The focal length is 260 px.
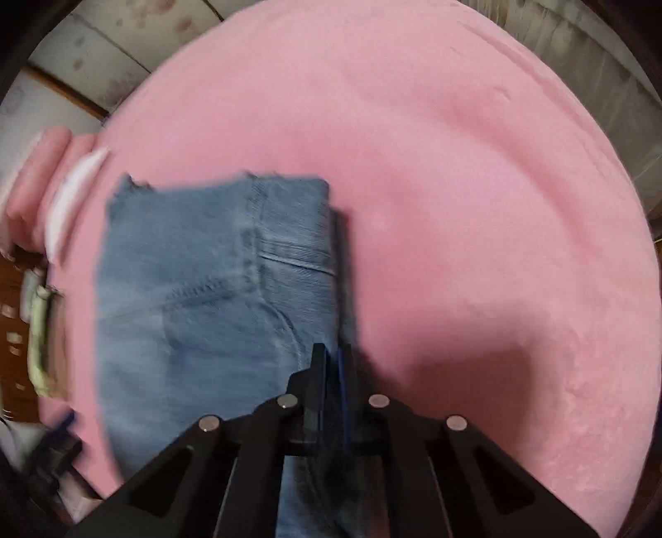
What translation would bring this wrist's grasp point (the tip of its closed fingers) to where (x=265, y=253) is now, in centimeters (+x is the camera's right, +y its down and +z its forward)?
(-3.6, -5.4, 0.2)

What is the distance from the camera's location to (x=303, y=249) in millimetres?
130

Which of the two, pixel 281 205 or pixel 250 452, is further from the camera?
pixel 281 205

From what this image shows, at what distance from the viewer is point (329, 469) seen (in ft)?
0.332

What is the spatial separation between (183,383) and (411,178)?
18.9cm

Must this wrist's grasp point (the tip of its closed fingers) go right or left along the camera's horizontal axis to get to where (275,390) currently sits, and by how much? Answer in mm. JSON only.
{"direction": "left", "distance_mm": 31}

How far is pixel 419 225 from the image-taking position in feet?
0.447

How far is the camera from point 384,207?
145 millimetres

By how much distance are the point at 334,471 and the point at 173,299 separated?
0.134 m

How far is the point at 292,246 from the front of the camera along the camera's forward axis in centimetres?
13.1

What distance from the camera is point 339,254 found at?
149mm

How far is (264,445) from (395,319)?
0.306 ft

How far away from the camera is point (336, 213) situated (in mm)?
154

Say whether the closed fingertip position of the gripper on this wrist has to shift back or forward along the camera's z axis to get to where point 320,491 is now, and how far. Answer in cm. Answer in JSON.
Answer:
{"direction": "back", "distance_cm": 3.0}

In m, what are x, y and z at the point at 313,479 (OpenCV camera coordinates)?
(-0.009, 0.097, 0.101)

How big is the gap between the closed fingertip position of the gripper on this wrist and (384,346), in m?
0.027

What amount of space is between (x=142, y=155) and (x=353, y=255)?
47.7cm

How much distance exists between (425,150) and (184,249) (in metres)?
0.171

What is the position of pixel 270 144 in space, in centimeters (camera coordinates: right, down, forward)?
(-5.3, -12.1, 18.9)

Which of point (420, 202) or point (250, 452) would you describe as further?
point (420, 202)

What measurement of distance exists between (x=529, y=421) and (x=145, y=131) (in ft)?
2.447

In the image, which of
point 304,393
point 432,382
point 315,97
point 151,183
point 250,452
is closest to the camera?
point 250,452

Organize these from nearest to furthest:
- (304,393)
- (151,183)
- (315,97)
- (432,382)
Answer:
(304,393) → (432,382) → (315,97) → (151,183)

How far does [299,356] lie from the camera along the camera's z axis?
125 millimetres

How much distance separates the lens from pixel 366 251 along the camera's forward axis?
0.472 feet

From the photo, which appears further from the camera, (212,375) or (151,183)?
(151,183)

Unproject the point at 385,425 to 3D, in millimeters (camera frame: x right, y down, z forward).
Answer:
(17, 44, 70)
